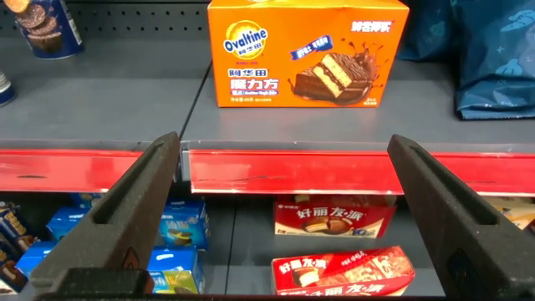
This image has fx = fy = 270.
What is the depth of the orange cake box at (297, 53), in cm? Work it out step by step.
Actual size ≈ 17.0 cm
Edge pixels: (212, 53), (394, 53)
Apparent size = 394 - 212 = 182 px
Depth = focal length · actual size / apparent size = 270 · 17.0 / 182 = 25.2 cm
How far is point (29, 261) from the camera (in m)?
0.457
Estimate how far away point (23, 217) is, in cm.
55.9
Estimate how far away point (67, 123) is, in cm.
27.9
